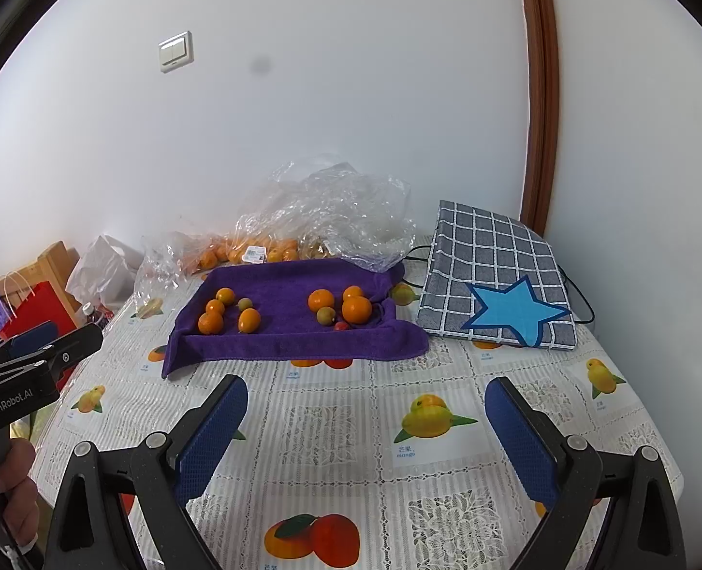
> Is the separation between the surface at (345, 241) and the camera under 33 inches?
yes
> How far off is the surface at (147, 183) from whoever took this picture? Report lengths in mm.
Close to 619 millimetres.
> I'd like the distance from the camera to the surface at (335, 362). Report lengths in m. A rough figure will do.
About 0.37 metres.
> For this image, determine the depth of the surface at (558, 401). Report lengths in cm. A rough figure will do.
Close to 26 centimetres.
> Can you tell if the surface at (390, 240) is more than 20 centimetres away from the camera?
yes
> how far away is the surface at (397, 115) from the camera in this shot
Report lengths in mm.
Estimated at 545 millimetres.
